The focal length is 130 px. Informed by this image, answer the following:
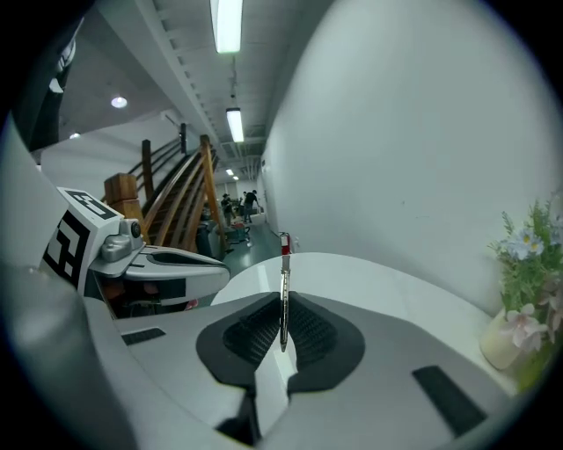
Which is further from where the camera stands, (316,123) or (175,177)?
(175,177)

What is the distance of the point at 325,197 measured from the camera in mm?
893

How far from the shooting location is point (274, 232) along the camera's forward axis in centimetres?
378.8

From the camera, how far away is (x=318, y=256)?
57.1 cm

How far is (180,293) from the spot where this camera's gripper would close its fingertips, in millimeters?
89

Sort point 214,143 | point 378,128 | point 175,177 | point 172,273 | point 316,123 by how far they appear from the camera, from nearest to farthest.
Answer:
point 172,273 → point 378,128 → point 316,123 → point 175,177 → point 214,143

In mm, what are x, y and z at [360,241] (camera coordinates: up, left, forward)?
(-58, -372, 627)

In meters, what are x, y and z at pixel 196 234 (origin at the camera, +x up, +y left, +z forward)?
(-0.067, 1.394, 1.842)

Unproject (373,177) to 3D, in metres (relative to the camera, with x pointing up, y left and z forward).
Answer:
(0.219, -0.359, 0.477)

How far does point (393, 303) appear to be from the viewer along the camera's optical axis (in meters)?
0.264

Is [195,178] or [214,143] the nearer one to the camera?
[195,178]

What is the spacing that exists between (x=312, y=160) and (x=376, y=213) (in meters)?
0.686

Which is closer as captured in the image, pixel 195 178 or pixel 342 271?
pixel 342 271

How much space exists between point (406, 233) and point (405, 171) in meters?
0.209

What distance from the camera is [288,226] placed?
6.887 ft

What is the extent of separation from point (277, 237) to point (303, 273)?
291.5 centimetres

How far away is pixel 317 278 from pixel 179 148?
580.8cm

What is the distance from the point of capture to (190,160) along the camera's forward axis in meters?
1.548

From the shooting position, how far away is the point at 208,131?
6.925 ft

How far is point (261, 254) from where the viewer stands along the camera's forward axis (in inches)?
98.85

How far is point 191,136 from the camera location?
408.9cm

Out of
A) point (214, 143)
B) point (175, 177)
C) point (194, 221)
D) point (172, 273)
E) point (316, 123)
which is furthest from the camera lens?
point (214, 143)

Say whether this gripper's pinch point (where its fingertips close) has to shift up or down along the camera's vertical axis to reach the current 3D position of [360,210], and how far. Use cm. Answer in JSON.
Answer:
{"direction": "up", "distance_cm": 14.7}

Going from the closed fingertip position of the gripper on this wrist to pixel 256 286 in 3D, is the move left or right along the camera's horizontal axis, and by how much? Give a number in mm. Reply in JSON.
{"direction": "left", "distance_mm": 95}

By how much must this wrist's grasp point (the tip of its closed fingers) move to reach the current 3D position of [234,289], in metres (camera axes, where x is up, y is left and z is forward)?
(-0.149, 0.169, 0.306)

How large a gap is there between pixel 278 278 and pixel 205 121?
9.586 feet

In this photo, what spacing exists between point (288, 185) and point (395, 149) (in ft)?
4.817
